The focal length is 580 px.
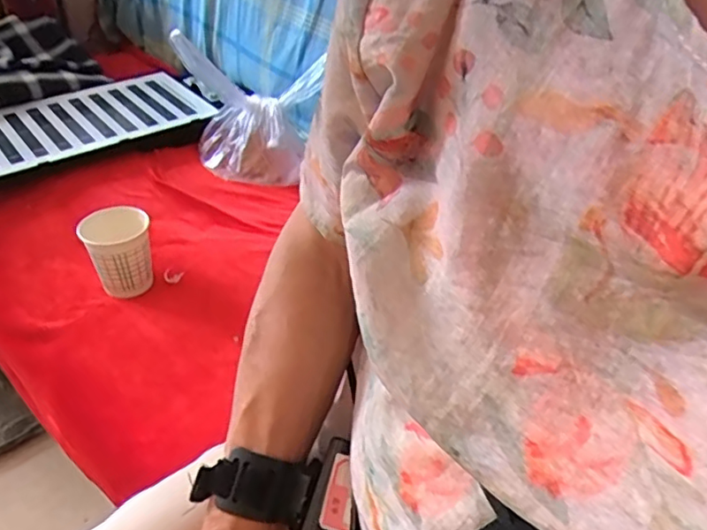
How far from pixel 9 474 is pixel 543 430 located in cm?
93.1

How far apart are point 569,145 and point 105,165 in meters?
0.76

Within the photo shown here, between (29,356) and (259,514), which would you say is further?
(29,356)

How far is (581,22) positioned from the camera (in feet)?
0.59

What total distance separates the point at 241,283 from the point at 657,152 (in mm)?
529

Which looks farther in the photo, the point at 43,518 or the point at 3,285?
the point at 43,518

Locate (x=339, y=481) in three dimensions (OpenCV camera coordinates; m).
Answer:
(-0.008, 0.131, 0.351)

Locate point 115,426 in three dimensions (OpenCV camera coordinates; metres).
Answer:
(-0.218, 0.147, 0.525)

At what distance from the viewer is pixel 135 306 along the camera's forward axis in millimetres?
625

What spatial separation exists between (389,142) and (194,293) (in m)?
0.46

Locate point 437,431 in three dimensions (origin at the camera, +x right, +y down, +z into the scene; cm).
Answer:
(3.1, 6.2, 21.7)

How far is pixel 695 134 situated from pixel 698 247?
3.0 cm

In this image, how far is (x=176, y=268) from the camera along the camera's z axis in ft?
2.18

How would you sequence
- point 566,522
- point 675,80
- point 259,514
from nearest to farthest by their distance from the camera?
point 675,80 < point 566,522 < point 259,514

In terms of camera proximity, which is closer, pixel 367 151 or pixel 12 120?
pixel 367 151

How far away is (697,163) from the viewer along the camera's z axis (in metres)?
0.16

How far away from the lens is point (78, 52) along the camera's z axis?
1.03 m

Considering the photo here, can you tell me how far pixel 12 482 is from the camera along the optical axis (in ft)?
2.83

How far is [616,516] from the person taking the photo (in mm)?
182

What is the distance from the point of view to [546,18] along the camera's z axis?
184mm

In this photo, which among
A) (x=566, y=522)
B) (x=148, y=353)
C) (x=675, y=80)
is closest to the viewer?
(x=675, y=80)

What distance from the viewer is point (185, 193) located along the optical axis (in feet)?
2.55

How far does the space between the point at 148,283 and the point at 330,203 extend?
0.40m
